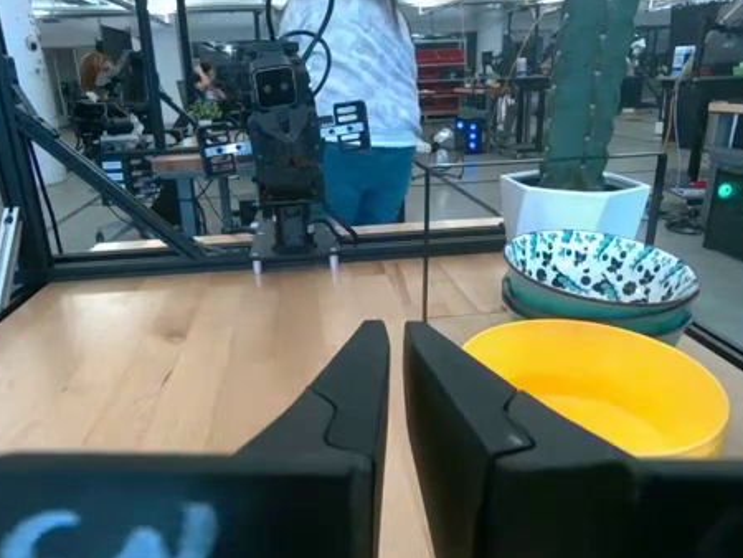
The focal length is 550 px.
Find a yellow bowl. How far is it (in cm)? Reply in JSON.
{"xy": [615, 380], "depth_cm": 30.6}
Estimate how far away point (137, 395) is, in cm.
49.7
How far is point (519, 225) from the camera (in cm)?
56.7
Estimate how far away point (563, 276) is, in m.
0.480
